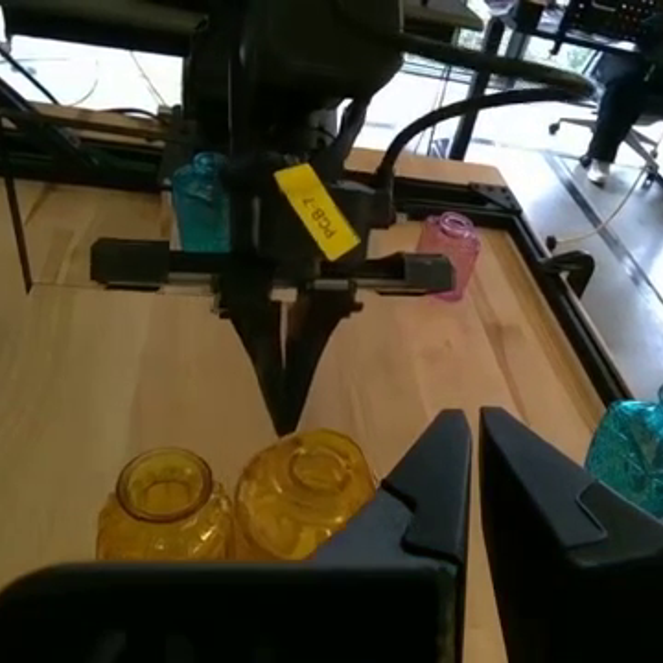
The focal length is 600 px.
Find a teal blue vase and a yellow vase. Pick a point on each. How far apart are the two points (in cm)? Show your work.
Teal blue vase: at (652, 459), depth ≈ 41.8 cm
Yellow vase: at (166, 518), depth ≈ 23.1 cm
Offset in the image plane ≈ 26.2 cm
Depth offset = 41.8 − 23.1 = 18.7 cm
Distance = √(offset in the image plane² + depth offset²) = √(26.2² + 18.7²) = 32.2 cm
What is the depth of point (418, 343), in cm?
58.3
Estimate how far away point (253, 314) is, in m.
0.30
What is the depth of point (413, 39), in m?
0.24
